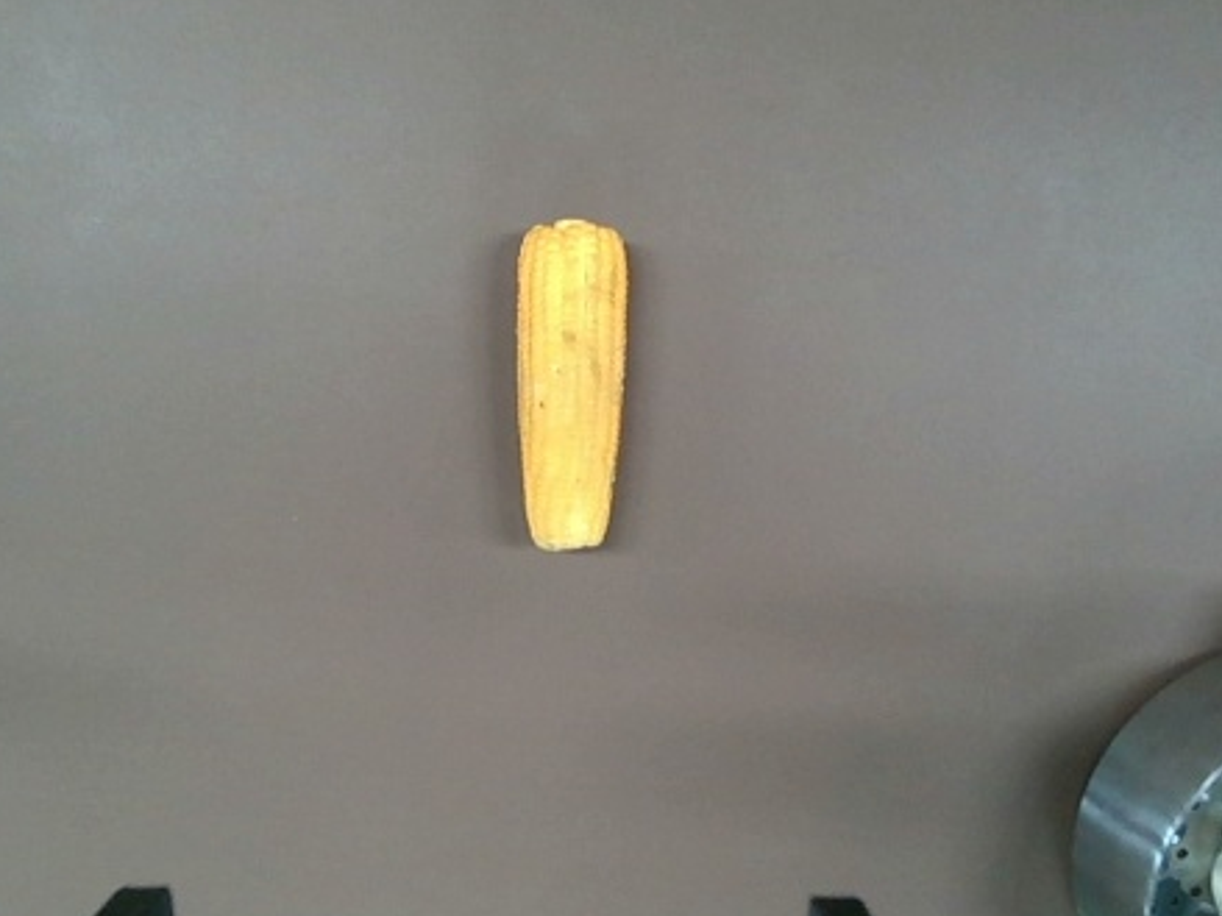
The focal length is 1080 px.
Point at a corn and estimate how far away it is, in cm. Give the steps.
Pixel: (574, 260)
Edge pixels: (572, 221), (572, 547)
Size in the image = 547 − 221 = 326 px
True size ≈ 15.2 cm
Distance from the camera = focal length × true size ÷ size in the image = 1080 × 15.2 ÷ 326 = 50.4 cm
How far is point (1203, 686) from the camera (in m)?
0.555
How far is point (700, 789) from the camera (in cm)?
58.2
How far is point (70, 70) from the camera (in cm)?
50.9
